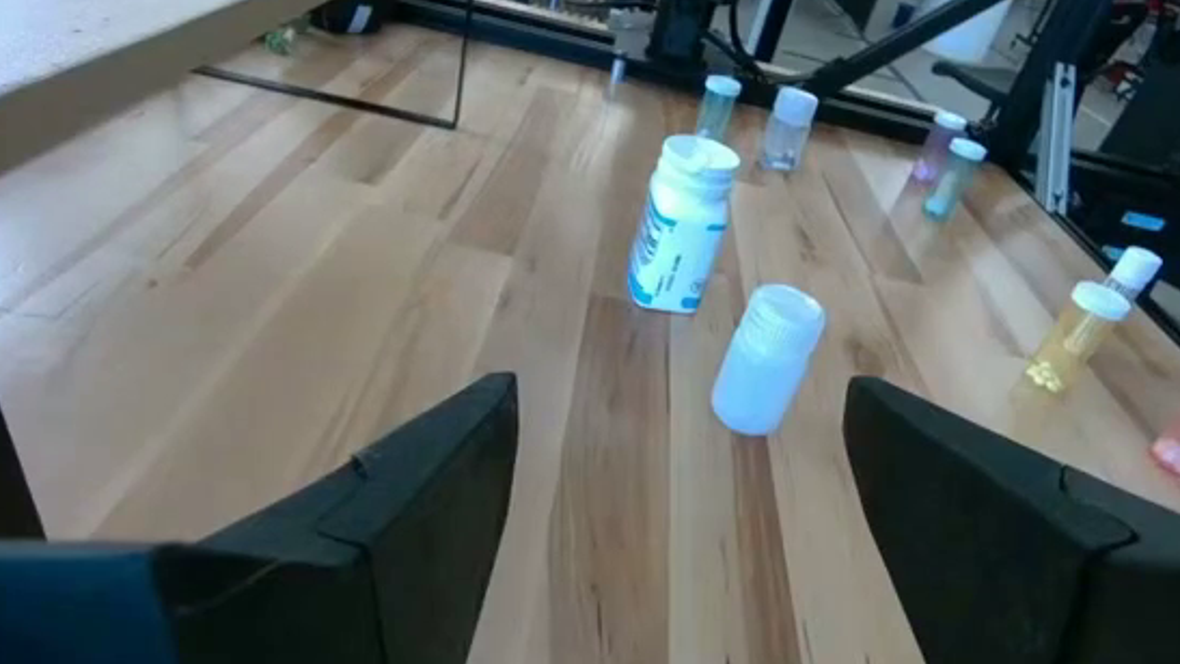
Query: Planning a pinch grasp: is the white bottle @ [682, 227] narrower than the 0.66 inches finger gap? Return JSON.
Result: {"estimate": false}
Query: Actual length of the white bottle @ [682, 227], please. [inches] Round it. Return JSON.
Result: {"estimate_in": 4}
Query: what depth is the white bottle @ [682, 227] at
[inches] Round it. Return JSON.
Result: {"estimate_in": 14}
